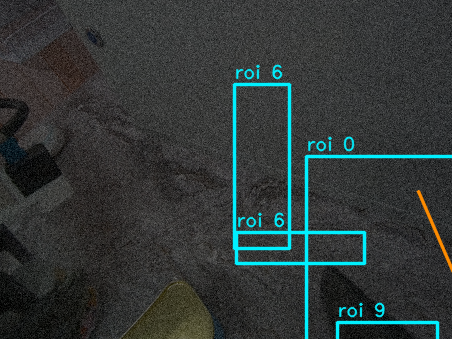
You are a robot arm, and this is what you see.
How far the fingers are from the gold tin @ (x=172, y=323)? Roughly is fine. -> About 12cm.
